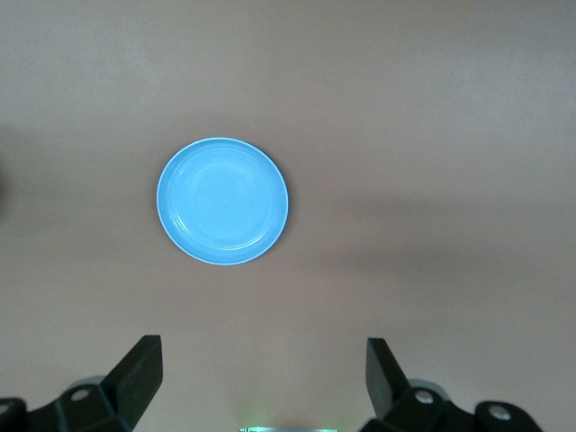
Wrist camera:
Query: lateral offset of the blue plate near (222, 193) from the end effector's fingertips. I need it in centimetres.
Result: 9.0 cm left
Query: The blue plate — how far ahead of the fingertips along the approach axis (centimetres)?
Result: 38.4 cm
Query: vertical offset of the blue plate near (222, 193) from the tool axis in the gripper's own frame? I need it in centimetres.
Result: 5.2 cm up
